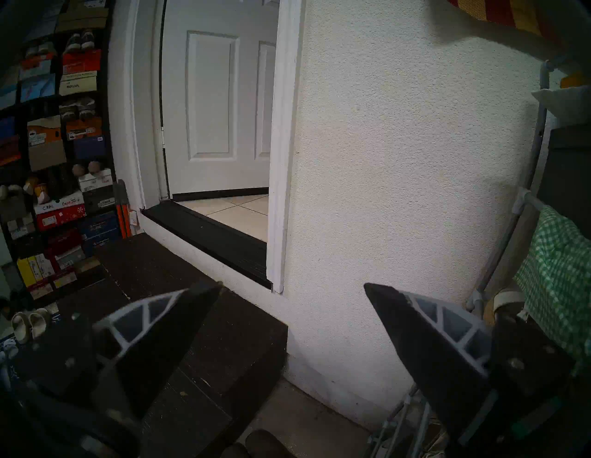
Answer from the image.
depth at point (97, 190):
1112 mm
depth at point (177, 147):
1039 mm
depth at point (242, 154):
1210 mm
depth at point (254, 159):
1255 mm
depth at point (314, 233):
522 mm
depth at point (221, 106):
1057 mm
